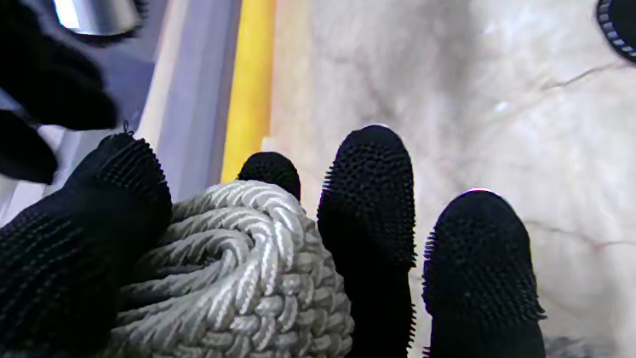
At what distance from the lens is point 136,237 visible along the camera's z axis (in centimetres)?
8.4

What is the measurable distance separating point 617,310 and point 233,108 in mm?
528

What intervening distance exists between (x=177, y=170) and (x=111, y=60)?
0.173 meters

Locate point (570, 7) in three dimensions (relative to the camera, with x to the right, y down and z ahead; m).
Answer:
(0.105, -0.073, 0.230)

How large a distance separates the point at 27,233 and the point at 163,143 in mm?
502

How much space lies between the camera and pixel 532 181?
22.3 cm

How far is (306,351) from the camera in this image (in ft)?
0.277

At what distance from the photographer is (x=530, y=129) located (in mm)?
232

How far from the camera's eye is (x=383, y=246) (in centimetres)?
10.2

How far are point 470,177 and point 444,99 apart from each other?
0.059 metres

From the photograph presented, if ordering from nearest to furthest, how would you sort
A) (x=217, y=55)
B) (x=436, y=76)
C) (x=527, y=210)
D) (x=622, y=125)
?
(x=622, y=125) < (x=527, y=210) < (x=436, y=76) < (x=217, y=55)

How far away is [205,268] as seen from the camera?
8.5cm

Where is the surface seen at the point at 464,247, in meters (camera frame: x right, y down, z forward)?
(0.030, 0.015, 0.107)

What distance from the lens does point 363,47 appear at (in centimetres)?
42.5

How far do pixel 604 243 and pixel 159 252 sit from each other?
0.534 feet

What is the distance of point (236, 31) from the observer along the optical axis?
721 mm

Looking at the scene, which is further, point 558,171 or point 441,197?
point 441,197

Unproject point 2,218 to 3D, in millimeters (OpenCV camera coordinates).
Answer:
(-301, 37, 395)

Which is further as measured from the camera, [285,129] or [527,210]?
[285,129]

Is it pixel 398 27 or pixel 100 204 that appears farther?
pixel 398 27

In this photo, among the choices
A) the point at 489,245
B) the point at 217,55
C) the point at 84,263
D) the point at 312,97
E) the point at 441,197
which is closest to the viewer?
the point at 84,263

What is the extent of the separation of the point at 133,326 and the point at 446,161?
23.2 cm

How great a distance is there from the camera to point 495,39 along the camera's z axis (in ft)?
0.880
